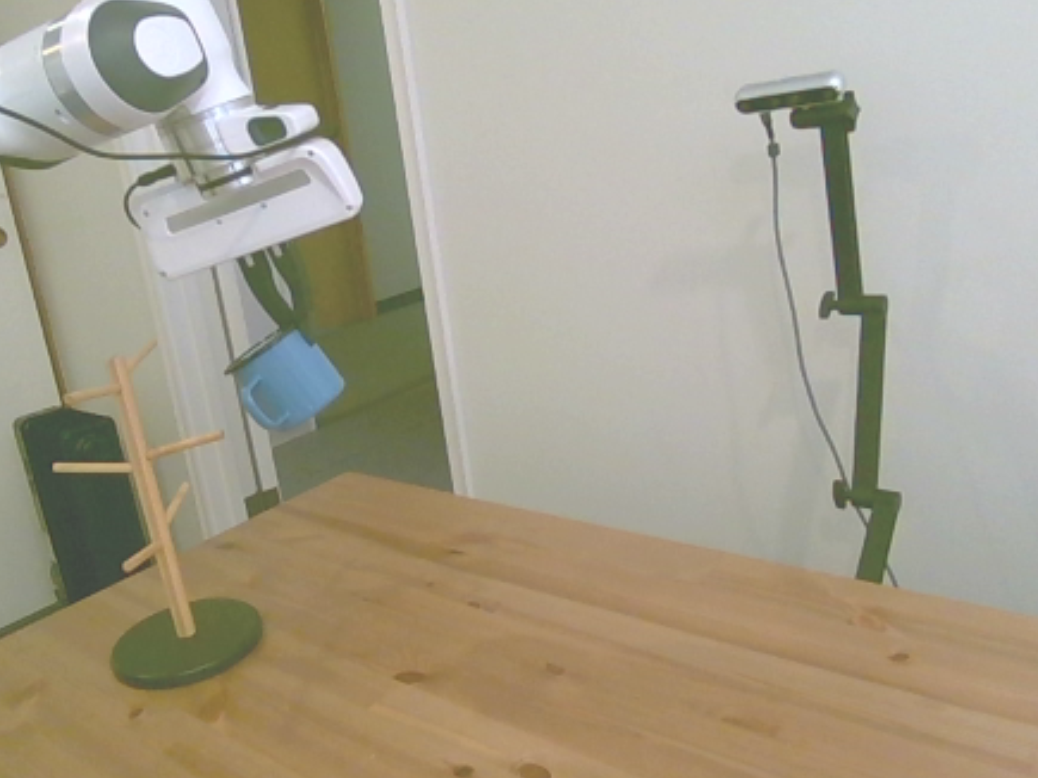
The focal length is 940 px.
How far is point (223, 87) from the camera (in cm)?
77.2
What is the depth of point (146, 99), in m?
0.689
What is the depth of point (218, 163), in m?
0.779
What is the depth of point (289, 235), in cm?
82.1
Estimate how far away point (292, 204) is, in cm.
80.9
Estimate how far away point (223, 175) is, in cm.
79.3
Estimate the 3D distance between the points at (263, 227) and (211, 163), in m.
0.071
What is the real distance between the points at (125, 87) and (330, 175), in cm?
17.7
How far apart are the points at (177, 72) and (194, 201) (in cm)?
13.9
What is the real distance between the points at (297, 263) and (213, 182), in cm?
9.8
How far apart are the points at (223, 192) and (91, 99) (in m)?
0.150
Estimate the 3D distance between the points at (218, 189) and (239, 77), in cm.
9.5
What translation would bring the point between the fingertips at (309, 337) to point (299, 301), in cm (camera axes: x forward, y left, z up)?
-2.4, 0.4, 3.1
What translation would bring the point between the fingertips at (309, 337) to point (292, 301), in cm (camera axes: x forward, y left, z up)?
-2.4, 1.0, 3.1
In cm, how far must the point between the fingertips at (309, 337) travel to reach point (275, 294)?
5.2
